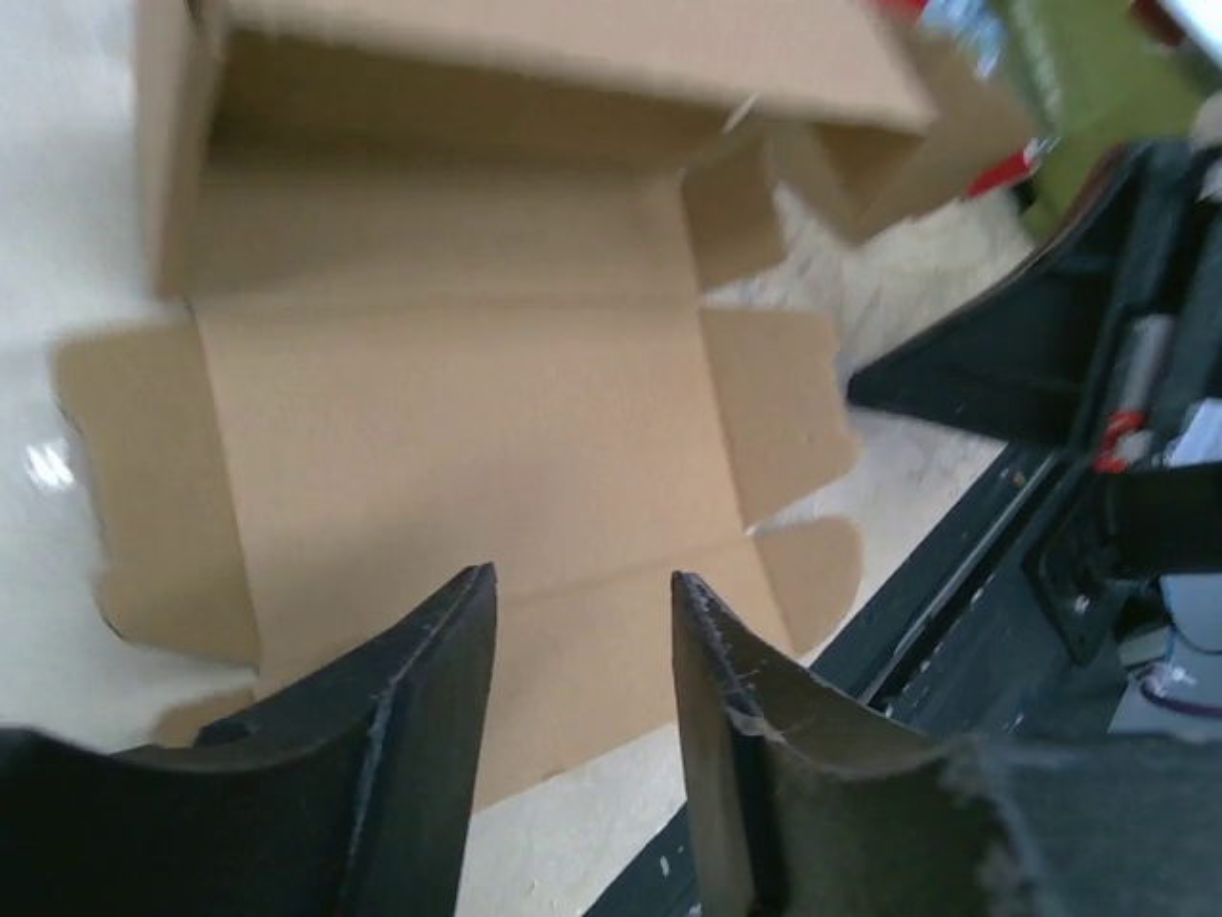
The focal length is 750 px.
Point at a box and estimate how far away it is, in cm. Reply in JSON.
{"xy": [434, 237], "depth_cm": 22.3}
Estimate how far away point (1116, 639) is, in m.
0.424
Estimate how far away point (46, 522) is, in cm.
15.9
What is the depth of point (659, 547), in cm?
25.5
